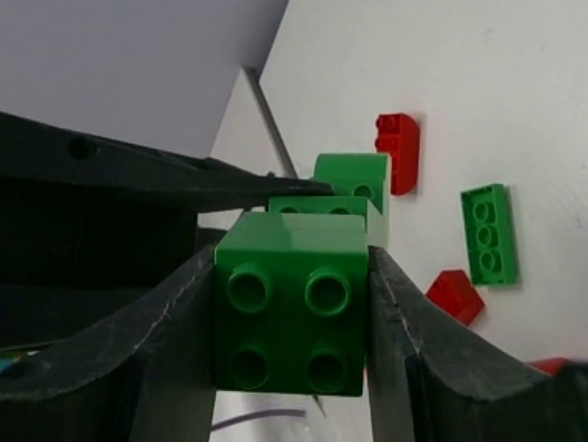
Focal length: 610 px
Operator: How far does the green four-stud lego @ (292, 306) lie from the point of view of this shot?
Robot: About 5.4 inches
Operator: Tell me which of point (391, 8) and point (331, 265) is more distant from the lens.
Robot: Point (391, 8)
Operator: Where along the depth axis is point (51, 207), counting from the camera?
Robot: About 8.4 inches
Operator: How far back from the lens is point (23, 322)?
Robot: About 7.7 inches
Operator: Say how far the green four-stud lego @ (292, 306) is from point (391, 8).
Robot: About 16.2 inches
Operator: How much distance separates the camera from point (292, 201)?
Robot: About 7.7 inches
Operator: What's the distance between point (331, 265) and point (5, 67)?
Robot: About 26.7 inches
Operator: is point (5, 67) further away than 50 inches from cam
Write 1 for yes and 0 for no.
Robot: 0
